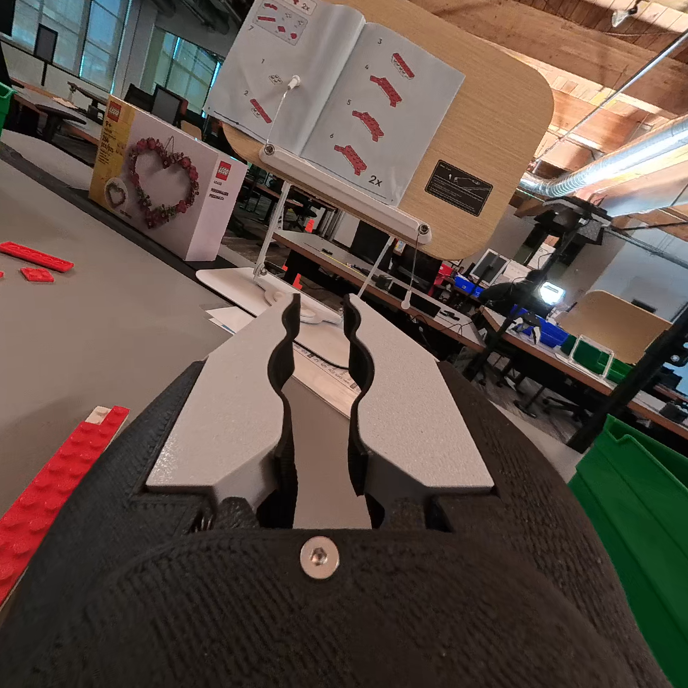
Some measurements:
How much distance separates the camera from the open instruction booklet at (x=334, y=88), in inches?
14.1 in
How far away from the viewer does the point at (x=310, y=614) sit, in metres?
0.046 m
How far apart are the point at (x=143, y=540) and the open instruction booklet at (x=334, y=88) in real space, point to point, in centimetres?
44.1 cm
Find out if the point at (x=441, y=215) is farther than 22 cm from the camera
Yep
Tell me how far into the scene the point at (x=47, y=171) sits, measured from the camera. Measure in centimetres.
45.9 cm
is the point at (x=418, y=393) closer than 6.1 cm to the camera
Nope
